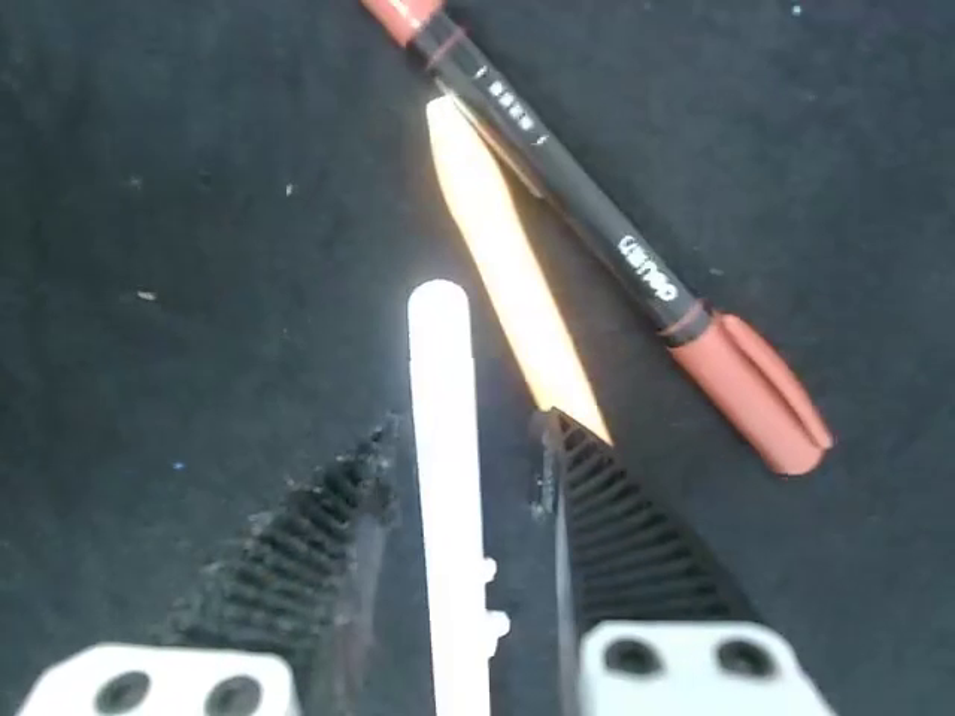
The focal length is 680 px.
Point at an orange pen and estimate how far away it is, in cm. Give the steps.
Location: (500, 276)
Edge pixels: (484, 286), (539, 263)
Apparent span = √((539 − 484)² + (286 − 263)²) = 60 px
Real span ≈ 1.2 cm
Distance = focal length × real span / apparent span = 680 × 1.2 / 60 = 13.6 cm
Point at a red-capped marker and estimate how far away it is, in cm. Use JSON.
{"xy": [597, 224], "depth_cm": 12.9}
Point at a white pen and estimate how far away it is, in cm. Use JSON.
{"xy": [445, 373], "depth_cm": 12.3}
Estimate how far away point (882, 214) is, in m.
0.136
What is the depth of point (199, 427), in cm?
13.9
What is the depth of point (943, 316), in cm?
14.3
